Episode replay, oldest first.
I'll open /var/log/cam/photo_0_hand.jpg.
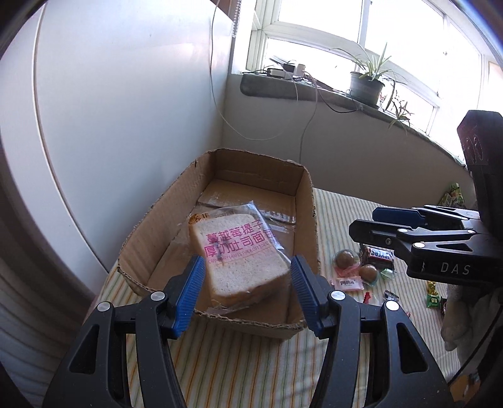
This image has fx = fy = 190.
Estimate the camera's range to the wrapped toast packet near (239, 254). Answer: Approximately 18.3 cm.
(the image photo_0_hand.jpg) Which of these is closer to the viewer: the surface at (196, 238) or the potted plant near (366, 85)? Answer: Going with the surface at (196, 238).
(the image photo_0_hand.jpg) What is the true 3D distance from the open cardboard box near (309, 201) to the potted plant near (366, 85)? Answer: Roughly 60.6 cm.
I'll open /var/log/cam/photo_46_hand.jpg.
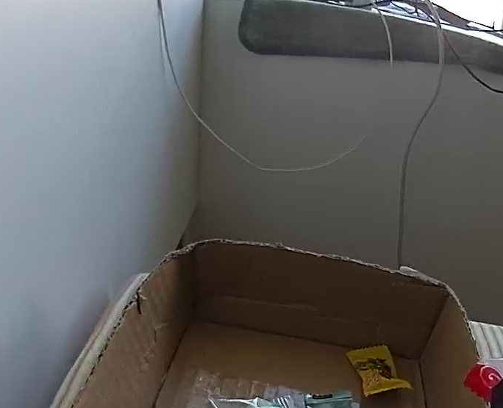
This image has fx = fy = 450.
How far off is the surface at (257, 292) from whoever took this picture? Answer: Its depth is about 27.4 cm.
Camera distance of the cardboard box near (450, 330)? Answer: Estimated at 22.7 cm.
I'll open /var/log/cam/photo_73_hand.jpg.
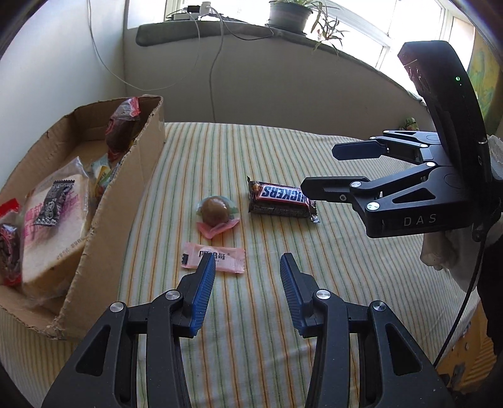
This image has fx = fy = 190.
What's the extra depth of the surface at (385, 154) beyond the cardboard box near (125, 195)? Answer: 2.4 cm more distance.
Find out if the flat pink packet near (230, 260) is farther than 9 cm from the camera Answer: Yes.
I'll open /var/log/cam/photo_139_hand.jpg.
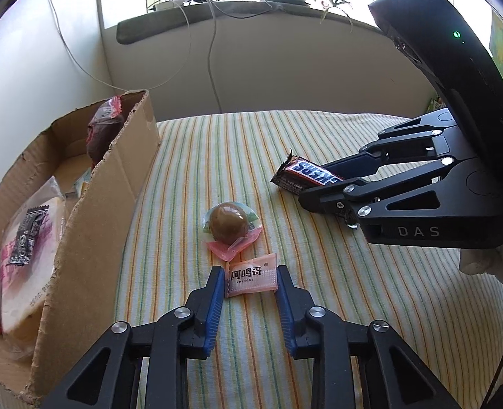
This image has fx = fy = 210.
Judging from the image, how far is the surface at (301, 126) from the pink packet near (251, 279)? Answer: approx 19.3 cm
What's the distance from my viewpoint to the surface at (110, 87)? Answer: Approximately 43.2 cm.
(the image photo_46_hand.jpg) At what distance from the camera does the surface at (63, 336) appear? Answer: 28.1 cm.
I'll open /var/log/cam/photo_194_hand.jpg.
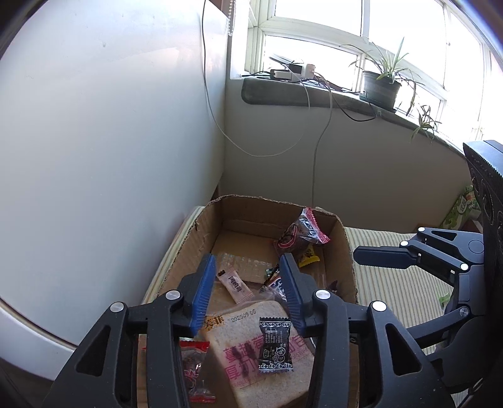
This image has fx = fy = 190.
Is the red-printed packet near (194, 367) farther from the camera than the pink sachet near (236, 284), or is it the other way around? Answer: That's the pink sachet.
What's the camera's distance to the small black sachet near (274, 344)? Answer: 12.4 cm or so.
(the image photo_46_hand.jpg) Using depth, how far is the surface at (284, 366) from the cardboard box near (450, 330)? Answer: Just about 10.0 cm.
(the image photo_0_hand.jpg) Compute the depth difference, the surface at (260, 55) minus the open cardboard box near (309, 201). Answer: It's 74.2 cm deeper.
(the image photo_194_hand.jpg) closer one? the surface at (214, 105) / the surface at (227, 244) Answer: The surface at (227, 244) is nearer.
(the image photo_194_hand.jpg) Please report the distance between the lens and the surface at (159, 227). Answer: Looks like 26.1 cm.
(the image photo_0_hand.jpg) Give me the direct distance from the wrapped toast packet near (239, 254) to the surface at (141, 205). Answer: My estimate is 18.3 cm.
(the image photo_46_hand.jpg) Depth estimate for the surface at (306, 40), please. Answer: Depth: 55.7 cm.
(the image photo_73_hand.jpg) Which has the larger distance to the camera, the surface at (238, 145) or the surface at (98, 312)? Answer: Looks like the surface at (238, 145).
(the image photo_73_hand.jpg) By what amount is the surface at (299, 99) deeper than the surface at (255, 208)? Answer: Roughly 39.6 cm farther from the camera.
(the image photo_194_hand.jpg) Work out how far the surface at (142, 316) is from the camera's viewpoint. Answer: About 6.7 cm.
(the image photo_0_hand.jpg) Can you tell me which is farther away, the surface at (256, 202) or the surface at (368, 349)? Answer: That's the surface at (256, 202).
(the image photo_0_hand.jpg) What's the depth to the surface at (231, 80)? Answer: Looks like 55.0 cm.
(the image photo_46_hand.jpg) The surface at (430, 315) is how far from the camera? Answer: About 24.8 cm from the camera.
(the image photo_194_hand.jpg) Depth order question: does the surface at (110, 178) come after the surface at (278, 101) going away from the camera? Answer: No.
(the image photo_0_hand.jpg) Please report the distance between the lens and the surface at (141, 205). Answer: Roughly 26.6 cm from the viewpoint.
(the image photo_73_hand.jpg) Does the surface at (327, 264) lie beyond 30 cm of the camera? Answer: No.
